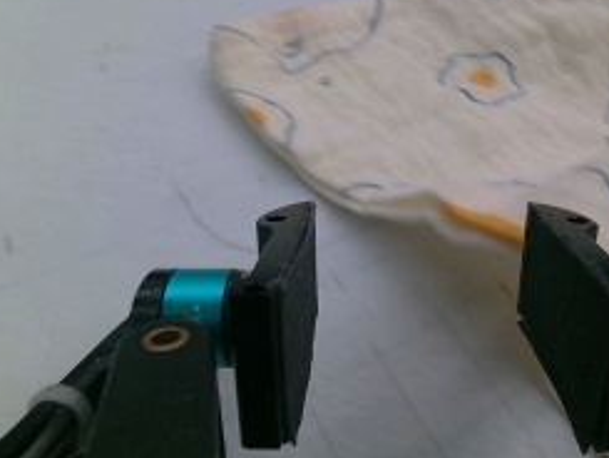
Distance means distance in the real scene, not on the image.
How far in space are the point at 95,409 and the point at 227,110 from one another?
4.79 inches

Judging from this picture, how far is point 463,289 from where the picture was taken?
13.9cm

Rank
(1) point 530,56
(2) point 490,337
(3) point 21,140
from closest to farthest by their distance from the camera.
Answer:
(2) point 490,337, (3) point 21,140, (1) point 530,56

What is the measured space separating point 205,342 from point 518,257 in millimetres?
85

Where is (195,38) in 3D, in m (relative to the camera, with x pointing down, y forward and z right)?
(-0.068, 0.198, -0.039)

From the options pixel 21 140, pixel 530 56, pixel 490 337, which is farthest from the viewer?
pixel 530 56

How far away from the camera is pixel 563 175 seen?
15.3 centimetres

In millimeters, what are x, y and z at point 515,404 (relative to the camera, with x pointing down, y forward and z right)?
(41, 121, 49)

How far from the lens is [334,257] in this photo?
0.14m

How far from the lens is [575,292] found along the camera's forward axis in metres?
0.08

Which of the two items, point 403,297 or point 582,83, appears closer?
point 403,297

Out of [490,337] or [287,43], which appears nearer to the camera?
[490,337]

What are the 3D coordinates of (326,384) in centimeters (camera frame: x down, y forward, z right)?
(3.5, 12.3, 0.5)

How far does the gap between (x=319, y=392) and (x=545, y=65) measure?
143mm

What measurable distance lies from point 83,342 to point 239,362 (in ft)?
0.21

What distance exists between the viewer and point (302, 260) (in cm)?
8.9

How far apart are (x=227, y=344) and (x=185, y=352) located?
0.01 metres

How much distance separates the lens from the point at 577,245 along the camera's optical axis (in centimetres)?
8.2

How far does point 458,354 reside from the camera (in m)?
0.13

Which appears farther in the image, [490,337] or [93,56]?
[93,56]

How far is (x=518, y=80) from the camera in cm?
18.5

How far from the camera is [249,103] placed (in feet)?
0.57
